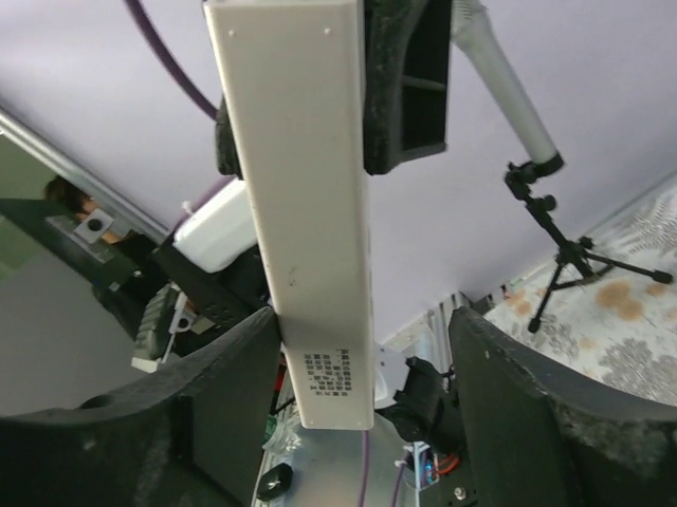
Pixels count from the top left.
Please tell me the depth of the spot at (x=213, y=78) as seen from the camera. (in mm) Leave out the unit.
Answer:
718
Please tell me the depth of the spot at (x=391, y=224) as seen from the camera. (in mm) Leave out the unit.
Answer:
813
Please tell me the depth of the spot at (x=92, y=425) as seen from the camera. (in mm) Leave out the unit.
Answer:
53
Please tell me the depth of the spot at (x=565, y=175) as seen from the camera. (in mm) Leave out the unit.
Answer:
728
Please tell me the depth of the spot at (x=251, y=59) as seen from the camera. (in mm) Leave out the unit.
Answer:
94
